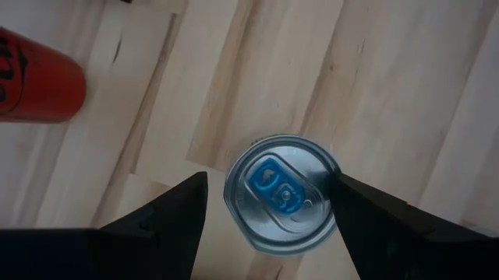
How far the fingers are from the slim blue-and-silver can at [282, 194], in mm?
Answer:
Estimated at 7 millimeters.
